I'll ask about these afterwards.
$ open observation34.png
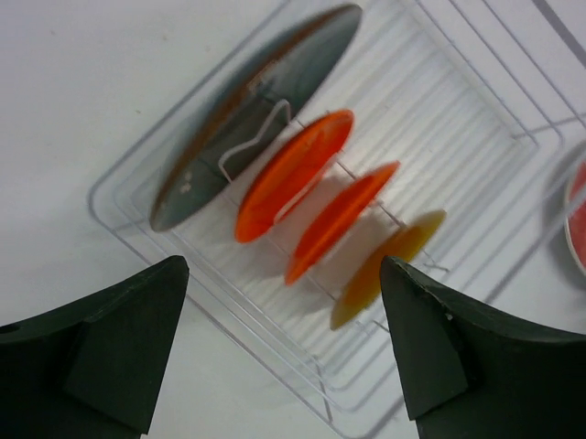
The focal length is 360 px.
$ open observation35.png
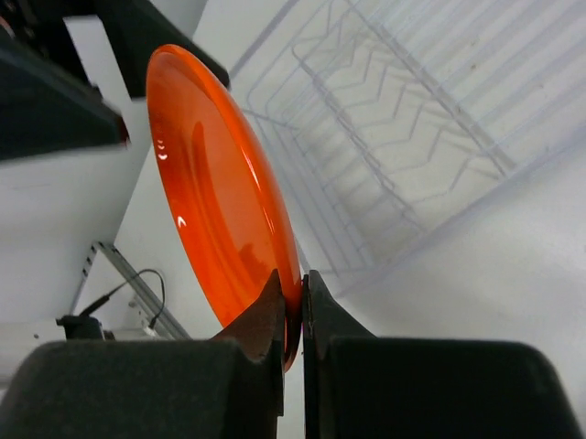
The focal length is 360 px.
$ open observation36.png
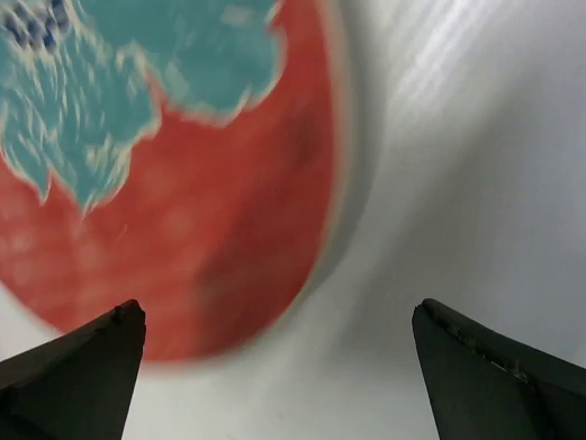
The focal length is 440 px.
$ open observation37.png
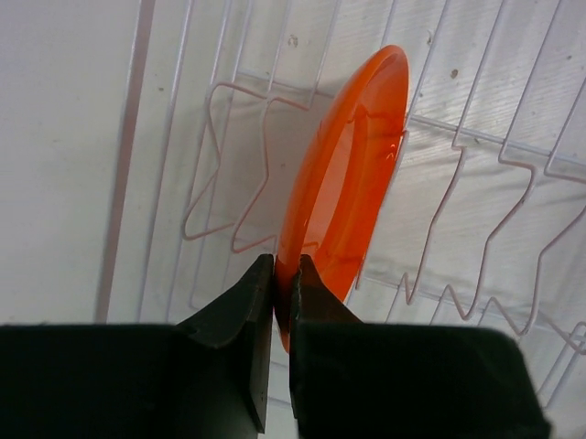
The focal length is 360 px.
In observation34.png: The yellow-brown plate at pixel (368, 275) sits 28.6 cm from the camera.
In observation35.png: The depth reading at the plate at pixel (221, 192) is 18.2 cm.
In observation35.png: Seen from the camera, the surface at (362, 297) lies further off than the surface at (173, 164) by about 20.1 cm.
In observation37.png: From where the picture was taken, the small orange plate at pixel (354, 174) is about 21.8 cm away.
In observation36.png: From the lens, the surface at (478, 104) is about 13.9 cm away.
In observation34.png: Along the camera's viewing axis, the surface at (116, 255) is 36.5 cm out.
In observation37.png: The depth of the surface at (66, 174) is 26.9 cm.
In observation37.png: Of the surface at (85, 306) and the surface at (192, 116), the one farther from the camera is the surface at (85, 306).
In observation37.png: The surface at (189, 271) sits 27.8 cm from the camera.
